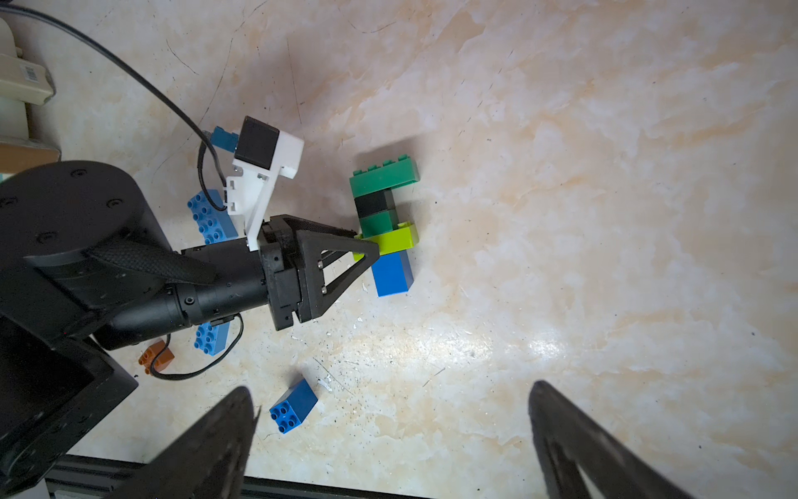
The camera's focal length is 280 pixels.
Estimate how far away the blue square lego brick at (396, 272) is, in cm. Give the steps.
Real size ≈ 3.7 cm
Opposite edges: (374, 278), (410, 269)
Apparent size = √((410 - 374)² + (278 - 269)²) = 37 px
Depth = focal length × real size / apparent size = 280 × 3.7 / 37 = 28.0 cm
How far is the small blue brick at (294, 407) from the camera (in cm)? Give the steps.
Real size ≈ 3.7 cm
Opposite edges: (284, 393), (303, 420)
Apparent size = √((303 - 284)² + (420 - 393)²) = 33 px
Depth = focal length × real size / apparent size = 280 × 3.7 / 33 = 31.4 cm
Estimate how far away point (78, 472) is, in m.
0.52
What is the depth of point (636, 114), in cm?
23.6
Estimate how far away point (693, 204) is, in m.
0.23
